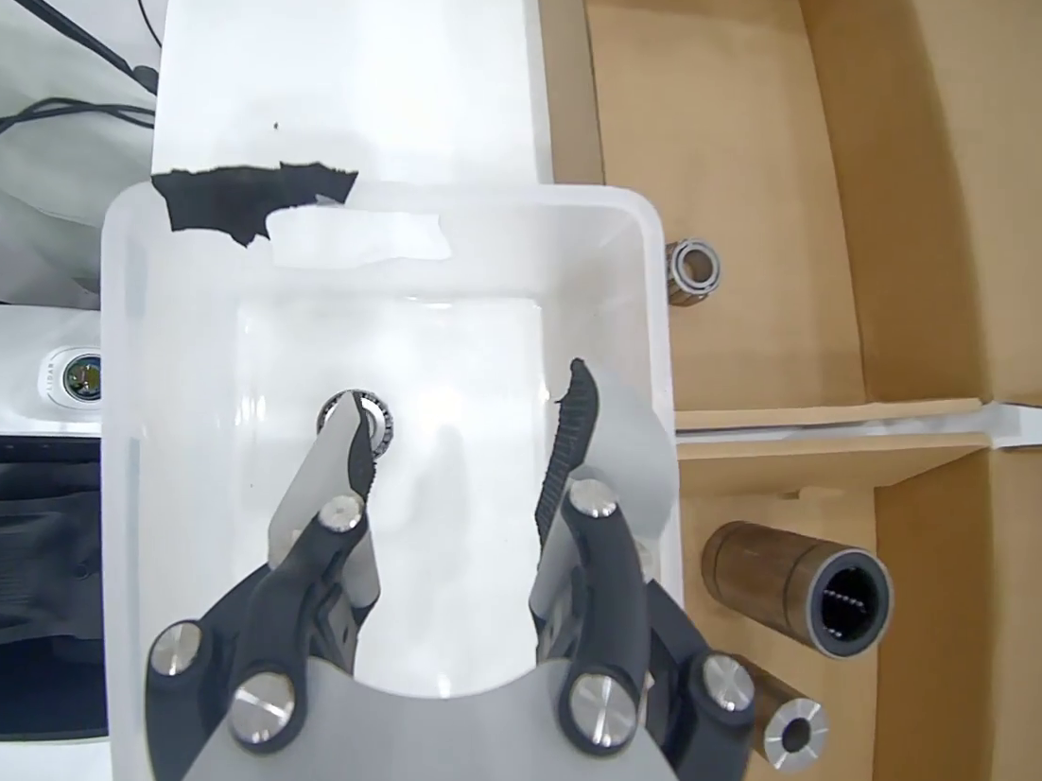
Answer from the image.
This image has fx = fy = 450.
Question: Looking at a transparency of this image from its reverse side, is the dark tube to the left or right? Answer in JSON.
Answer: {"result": "left"}

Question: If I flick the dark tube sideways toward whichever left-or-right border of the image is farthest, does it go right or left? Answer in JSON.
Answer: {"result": "left"}

